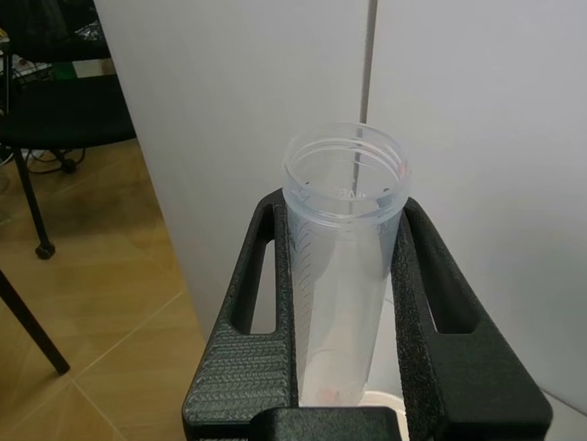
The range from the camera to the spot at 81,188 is 6.3 feet.
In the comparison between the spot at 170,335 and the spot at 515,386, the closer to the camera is the spot at 515,386.
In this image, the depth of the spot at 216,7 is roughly 1.3 feet.
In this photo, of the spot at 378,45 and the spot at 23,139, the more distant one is the spot at 23,139.
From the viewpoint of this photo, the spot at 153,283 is 4.9 feet away.
